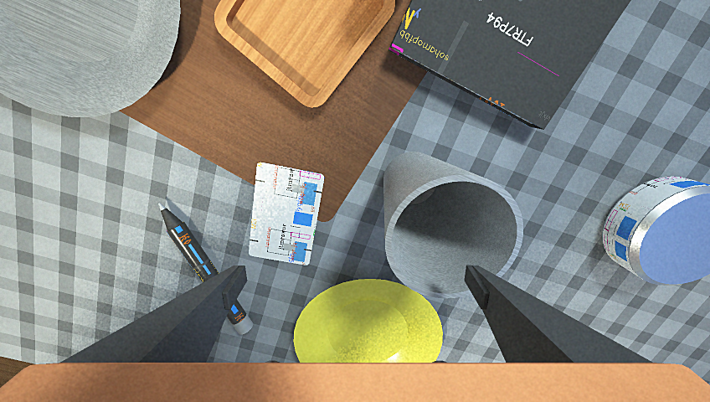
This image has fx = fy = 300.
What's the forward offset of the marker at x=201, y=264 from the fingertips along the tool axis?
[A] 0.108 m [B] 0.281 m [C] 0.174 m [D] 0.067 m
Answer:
A
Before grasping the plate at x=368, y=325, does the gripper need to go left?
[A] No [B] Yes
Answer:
A
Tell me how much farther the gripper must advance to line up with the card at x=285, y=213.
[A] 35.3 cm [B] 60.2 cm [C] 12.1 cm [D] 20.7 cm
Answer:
C
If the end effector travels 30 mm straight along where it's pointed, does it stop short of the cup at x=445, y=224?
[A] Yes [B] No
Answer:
A
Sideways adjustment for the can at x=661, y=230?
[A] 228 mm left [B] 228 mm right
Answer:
B
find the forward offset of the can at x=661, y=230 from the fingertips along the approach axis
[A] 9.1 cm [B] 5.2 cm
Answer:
A
